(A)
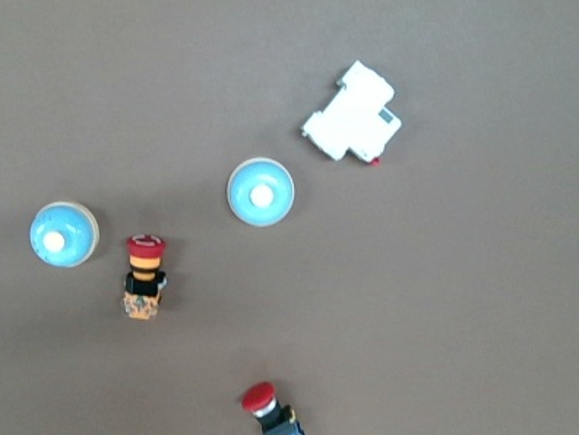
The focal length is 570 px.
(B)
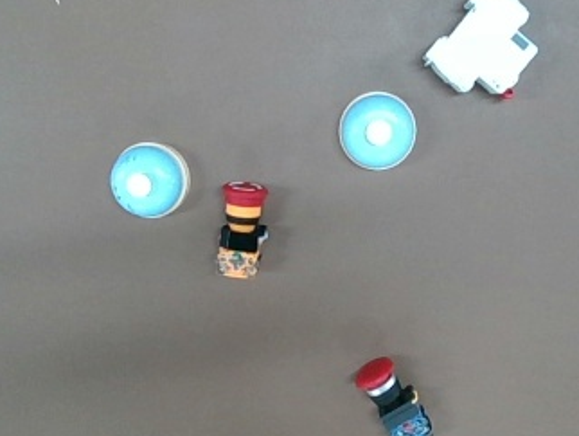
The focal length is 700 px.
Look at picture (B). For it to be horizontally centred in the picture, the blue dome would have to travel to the left.
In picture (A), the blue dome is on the left.
